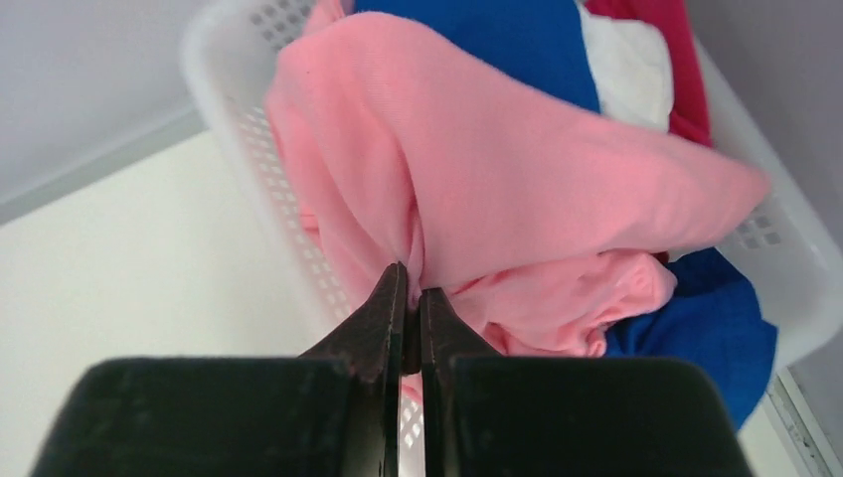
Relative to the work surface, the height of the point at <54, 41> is 10.8 cm.
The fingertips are 19.6 cm off the work surface.
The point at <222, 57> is 9.7 cm above the work surface.
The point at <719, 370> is 11.4 cm above the work surface.
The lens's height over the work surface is 34.6 cm.
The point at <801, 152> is 8.2 cm above the work surface.
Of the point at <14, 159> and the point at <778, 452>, the point at <14, 159> is higher.
